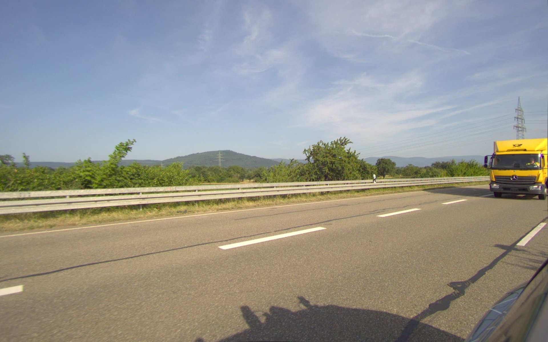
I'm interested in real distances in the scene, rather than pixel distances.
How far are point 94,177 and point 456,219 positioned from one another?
13.2m

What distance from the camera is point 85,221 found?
775 centimetres

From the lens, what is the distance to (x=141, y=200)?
915 cm

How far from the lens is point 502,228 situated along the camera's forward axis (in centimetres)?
736

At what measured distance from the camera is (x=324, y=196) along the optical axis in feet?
47.9

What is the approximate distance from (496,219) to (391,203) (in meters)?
4.14

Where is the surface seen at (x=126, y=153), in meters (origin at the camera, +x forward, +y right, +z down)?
(12.49, -6.33, -0.61)

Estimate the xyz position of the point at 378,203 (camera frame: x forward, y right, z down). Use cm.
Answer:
(1238, 471, 152)

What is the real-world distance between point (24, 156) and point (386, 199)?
1629 cm

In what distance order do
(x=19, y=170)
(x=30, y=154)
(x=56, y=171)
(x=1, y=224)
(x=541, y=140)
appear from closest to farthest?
(x=1, y=224) < (x=19, y=170) < (x=30, y=154) < (x=56, y=171) < (x=541, y=140)

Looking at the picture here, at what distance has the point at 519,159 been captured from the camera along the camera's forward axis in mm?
16523

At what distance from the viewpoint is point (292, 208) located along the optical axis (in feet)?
35.4

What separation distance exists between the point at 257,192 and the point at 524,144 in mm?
15149

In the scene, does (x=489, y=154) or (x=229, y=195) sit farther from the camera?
(x=489, y=154)

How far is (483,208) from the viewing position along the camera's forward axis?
11.1 metres

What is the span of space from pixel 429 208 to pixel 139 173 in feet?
46.6

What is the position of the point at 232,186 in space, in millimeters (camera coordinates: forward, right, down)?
(11728, -1561, 739)

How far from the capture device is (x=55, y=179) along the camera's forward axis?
460 inches

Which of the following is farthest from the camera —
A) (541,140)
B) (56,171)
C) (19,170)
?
(541,140)

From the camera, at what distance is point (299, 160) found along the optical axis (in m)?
38.9

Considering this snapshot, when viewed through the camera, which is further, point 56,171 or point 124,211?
point 56,171

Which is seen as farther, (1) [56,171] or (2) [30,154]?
(1) [56,171]

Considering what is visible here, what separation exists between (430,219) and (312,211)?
361 centimetres
